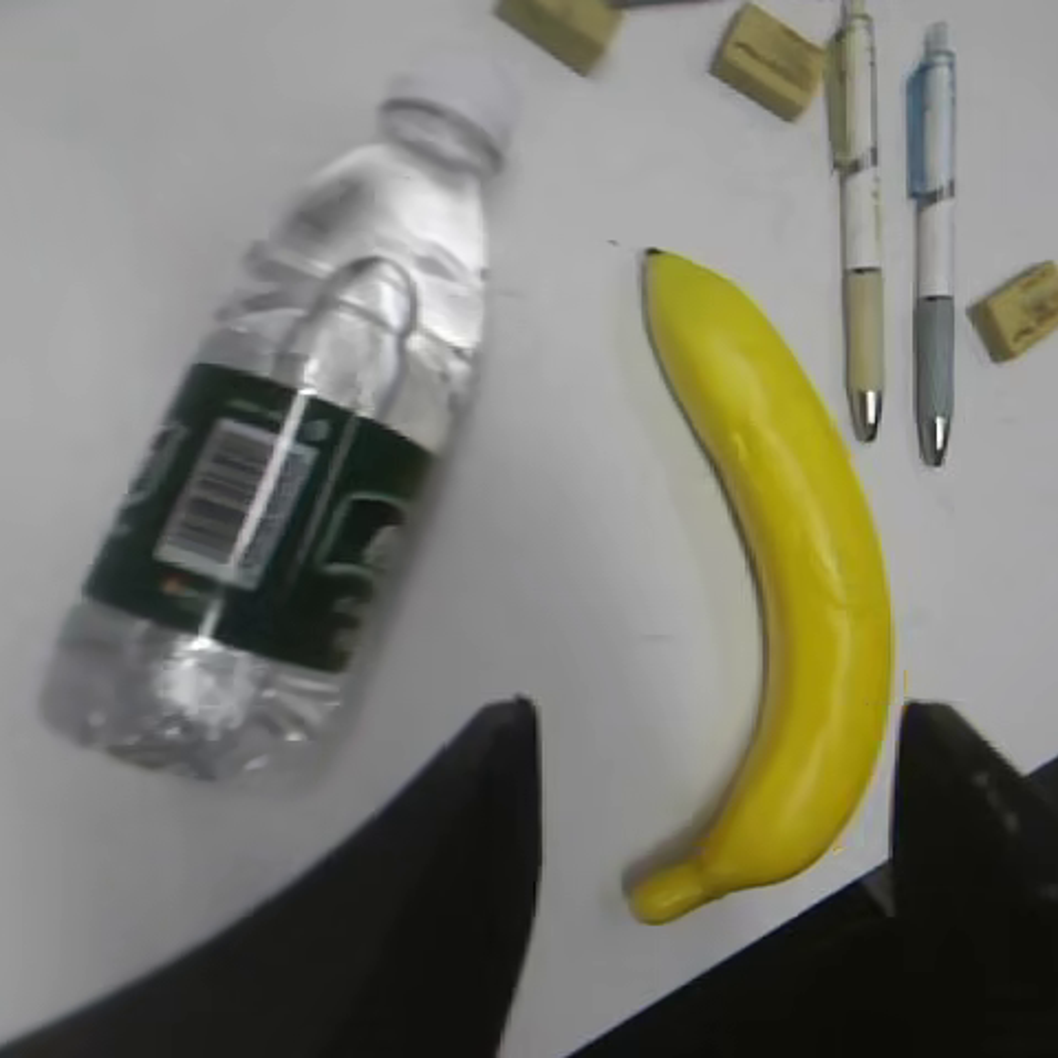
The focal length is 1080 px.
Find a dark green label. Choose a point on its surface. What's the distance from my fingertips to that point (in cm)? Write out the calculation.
Where the fingertips would meet: at (717, 807), depth ~ 12.0 cm
Dark green label: at (258, 527), depth ~ 22.1 cm
Ahead = object depth - fingertip depth = 22.1 - 12.0 = 10.1 cm
Right of the fingertips ~ -9.1 cm
Down from the fingertips ~ -2.7 cm
Straight-line distance = sqrt(ahead**2 + right**2 + down**2) = sqrt(10.1**2 + (-9.1)**2 + (-2.7)**2) = 13.9 cm
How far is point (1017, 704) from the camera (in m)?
0.357
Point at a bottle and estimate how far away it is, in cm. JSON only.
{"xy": [210, 638], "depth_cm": 21.6}
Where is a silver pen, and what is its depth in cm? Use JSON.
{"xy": [935, 78], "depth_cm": 35.1}
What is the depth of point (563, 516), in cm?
30.3
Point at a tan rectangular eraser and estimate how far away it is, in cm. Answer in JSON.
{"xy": [763, 60], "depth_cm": 32.2}
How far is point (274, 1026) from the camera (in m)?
0.063
